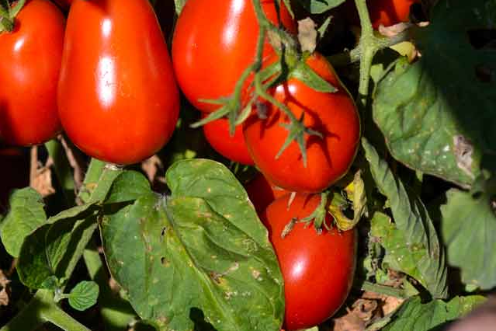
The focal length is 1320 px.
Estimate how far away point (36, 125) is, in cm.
59.8
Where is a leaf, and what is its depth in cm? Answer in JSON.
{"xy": [409, 227], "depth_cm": 56.0}
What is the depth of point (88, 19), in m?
0.553
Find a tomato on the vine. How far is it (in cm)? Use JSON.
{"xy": [117, 78], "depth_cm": 55.2}
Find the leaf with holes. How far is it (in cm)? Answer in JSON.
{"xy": [192, 251], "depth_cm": 58.2}
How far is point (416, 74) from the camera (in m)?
0.553
